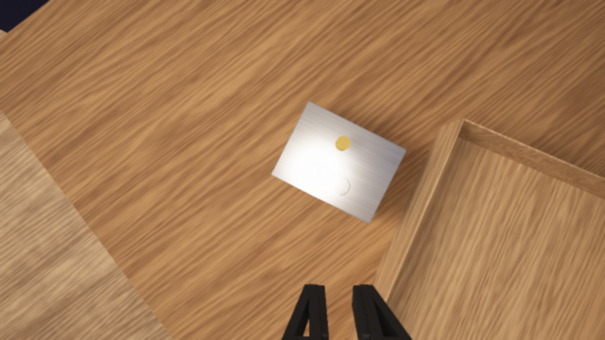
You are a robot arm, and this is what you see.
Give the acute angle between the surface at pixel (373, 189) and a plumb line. 90 deg
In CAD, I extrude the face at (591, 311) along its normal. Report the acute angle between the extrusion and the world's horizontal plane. 0 deg
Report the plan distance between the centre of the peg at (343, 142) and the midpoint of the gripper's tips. 7 centimetres
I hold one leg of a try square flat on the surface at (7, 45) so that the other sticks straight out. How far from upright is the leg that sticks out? 0 deg
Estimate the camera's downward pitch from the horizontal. 89 deg
